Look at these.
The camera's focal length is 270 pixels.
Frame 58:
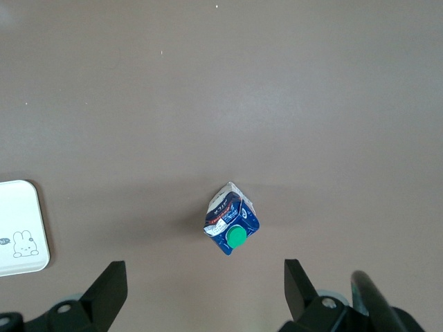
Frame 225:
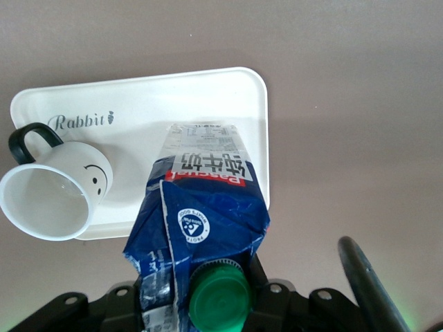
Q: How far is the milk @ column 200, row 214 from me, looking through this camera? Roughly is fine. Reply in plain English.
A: 130 mm from the camera.
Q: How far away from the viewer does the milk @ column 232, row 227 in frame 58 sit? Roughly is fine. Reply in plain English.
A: About 429 mm.
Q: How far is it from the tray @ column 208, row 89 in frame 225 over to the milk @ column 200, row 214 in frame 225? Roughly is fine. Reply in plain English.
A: Best guess: 222 mm.
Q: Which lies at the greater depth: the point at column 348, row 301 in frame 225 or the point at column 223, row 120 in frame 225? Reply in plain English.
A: It would be the point at column 223, row 120 in frame 225.
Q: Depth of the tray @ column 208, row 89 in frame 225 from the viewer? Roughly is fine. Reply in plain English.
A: 320 mm, roughly.
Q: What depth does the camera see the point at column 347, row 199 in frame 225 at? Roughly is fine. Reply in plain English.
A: I'd estimate 402 mm.
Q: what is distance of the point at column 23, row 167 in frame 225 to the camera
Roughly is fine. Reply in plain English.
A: Looks like 263 mm.
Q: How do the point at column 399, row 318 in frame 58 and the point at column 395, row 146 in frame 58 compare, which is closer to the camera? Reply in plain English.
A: Pretty sure it's the point at column 399, row 318 in frame 58.
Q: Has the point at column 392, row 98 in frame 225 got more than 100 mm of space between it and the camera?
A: yes
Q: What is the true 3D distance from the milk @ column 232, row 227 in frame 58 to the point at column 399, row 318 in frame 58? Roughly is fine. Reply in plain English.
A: It's about 344 mm.
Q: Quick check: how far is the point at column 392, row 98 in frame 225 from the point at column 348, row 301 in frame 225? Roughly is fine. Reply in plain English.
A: About 321 mm, straight-line.
